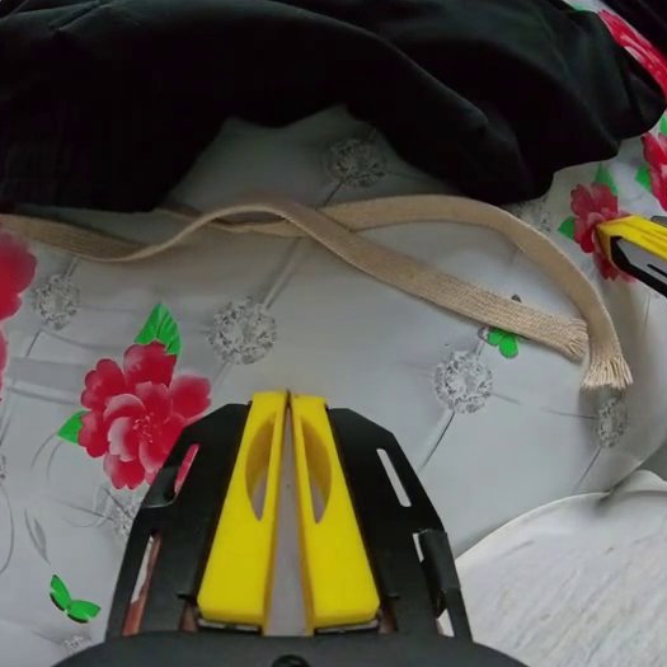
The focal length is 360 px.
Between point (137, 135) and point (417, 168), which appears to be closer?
point (137, 135)

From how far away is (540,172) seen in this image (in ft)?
0.585

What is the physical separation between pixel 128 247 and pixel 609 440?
0.288 meters

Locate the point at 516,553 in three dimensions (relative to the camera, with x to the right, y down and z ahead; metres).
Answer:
(0.099, 0.108, 0.148)

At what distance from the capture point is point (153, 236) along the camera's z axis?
0.164 meters

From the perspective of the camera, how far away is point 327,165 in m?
0.179

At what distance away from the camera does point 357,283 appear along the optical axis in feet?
0.562

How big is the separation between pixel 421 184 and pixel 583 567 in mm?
229

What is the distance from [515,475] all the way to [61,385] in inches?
9.47

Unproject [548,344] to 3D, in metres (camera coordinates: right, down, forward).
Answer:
(0.116, 0.002, 0.175)

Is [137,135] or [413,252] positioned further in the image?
[413,252]

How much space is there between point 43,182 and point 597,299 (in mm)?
279

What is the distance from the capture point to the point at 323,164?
0.588ft

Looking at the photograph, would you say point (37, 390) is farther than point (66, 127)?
Yes

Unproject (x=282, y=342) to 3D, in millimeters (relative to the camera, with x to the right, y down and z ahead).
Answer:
(-23, 4, 163)

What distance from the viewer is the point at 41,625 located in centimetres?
11.8

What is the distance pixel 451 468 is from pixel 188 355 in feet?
0.451

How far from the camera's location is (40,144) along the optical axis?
10.9 cm

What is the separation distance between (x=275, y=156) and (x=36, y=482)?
217 mm

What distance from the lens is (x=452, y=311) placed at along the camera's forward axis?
0.174 metres

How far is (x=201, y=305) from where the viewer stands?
0.162 metres
